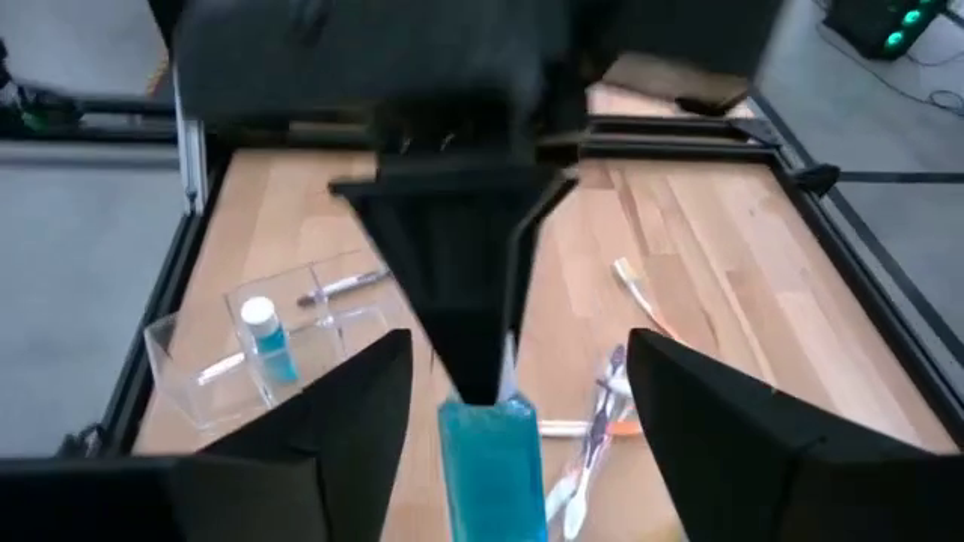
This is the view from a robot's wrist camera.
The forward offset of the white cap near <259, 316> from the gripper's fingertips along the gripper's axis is 0.22 metres.
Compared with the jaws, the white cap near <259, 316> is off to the left.
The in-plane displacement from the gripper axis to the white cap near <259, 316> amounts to 0.17 metres left and 0.10 metres down.
